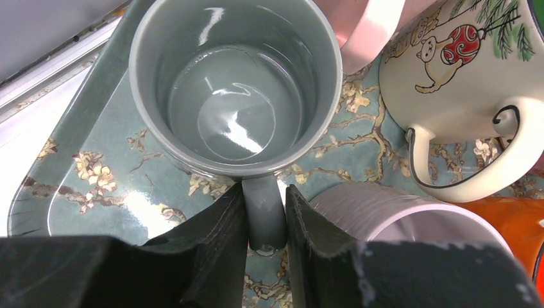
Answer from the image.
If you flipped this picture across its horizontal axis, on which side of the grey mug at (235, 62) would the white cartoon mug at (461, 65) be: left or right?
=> Right.
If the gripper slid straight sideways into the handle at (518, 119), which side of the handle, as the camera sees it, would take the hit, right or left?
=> Left.
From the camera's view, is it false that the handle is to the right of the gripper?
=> No.
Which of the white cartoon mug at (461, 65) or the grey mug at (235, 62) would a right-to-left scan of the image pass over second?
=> The grey mug.
